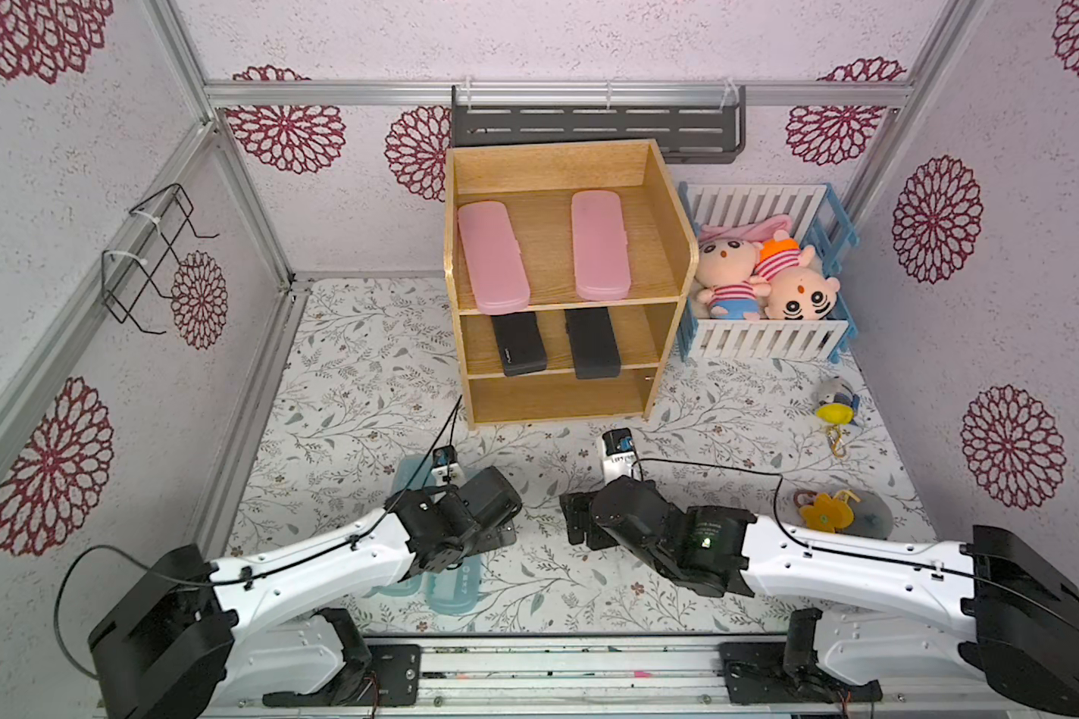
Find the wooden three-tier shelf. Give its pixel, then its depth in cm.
(564, 264), 80.2 cm
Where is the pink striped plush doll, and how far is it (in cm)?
(727, 258), 105.0 cm
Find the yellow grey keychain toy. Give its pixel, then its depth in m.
(838, 411), 0.978 m
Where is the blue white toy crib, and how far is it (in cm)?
(817, 216), 115.7 cm
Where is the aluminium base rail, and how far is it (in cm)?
(611, 674), 76.9 cm
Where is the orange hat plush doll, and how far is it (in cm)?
(783, 276), 106.1 cm
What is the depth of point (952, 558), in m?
0.46
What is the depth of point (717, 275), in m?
1.06
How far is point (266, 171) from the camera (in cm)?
107.8
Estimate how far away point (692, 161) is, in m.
0.96
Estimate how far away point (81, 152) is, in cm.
71.1
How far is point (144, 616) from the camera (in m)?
0.43
